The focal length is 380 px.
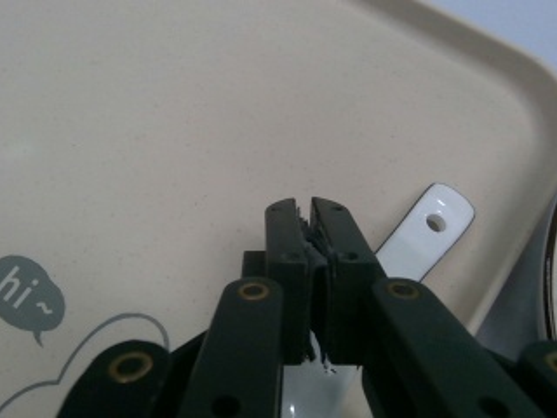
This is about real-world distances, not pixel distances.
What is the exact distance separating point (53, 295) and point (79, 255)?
15 millimetres

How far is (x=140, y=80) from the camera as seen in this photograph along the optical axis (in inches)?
6.06

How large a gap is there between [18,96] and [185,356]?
14.6 centimetres

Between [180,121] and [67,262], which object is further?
[180,121]

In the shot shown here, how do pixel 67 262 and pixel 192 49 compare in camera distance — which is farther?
pixel 192 49

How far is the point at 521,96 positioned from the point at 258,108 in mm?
102

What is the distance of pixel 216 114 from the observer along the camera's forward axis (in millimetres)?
147

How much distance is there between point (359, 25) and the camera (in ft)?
0.541

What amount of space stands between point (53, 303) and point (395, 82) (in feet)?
0.487

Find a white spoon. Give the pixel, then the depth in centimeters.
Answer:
[425,229], 12.7 centimeters

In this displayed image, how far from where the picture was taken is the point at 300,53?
159mm

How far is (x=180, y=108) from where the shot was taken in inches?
5.84

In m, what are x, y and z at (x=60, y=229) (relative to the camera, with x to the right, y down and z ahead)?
(-0.076, 0.007, 0.128)

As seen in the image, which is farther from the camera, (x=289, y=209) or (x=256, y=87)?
(x=256, y=87)

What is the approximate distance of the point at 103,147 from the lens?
141mm

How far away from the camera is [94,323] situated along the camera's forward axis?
0.116 meters

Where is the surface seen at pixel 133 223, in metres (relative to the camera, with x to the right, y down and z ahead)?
(-0.050, 0.005, 0.129)

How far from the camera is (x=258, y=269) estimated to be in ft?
0.280
